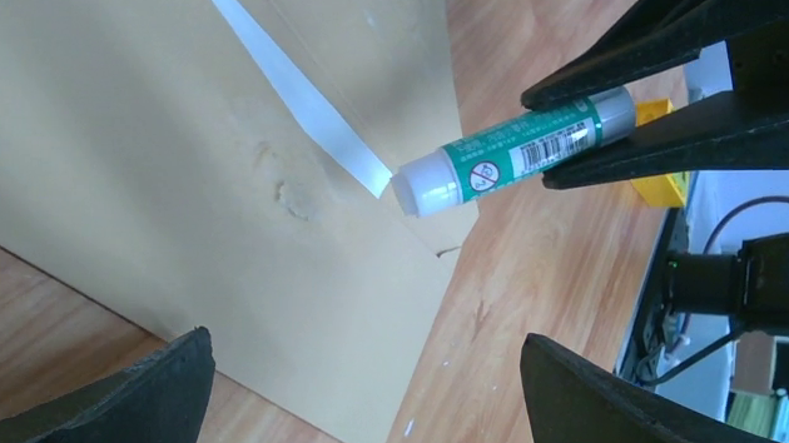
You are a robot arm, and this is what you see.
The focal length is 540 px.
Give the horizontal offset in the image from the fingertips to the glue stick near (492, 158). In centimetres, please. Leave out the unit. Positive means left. -3.7
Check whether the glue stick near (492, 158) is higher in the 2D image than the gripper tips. yes
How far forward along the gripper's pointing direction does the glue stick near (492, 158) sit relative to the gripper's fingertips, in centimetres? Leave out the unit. 5.0
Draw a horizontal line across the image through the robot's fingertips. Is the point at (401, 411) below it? yes
